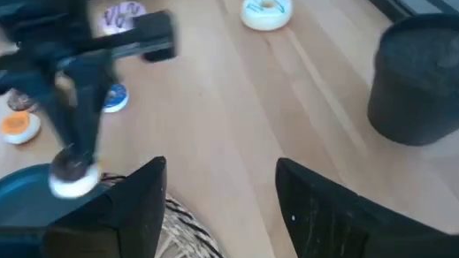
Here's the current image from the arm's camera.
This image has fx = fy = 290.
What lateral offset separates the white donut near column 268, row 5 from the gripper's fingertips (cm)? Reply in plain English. The TCP must translate sideways to align with the white donut near column 268, row 5, by 10.7 cm to the right.
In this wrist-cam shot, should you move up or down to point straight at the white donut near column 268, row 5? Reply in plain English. For pointing at the white donut near column 268, row 5, the required shift in the wrist image is up.
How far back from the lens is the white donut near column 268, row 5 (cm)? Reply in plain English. In camera coordinates, the white donut near column 268, row 5 has a depth of 46.6 cm.
